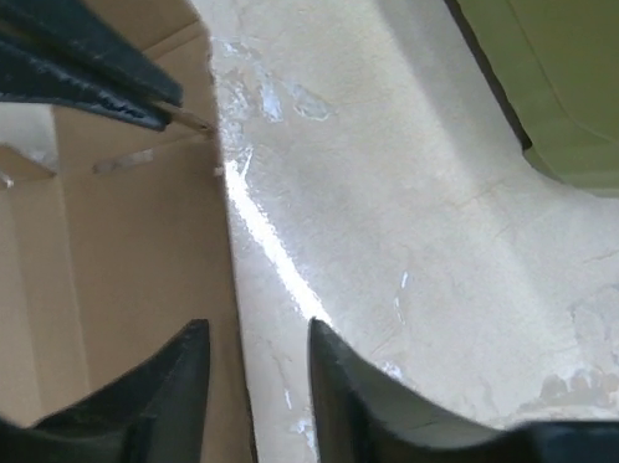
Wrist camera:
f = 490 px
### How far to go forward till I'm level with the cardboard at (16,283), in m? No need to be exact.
0.08 m more.

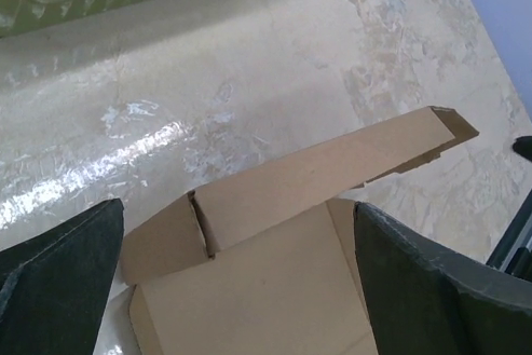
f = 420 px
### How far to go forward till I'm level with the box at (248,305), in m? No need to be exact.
0.04 m more.

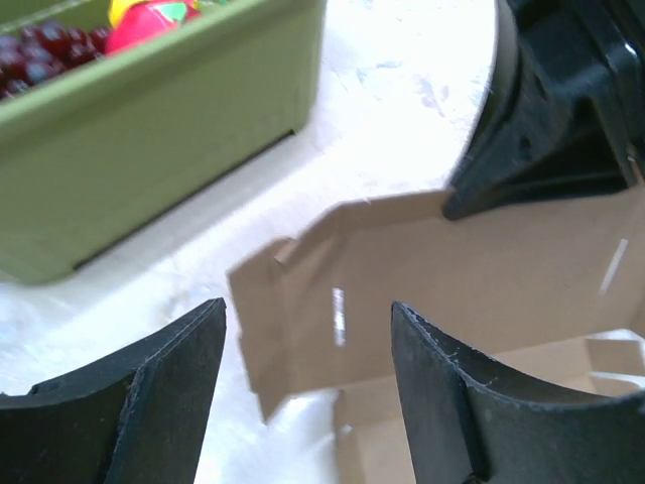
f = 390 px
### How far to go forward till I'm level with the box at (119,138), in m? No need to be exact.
0.13 m more.

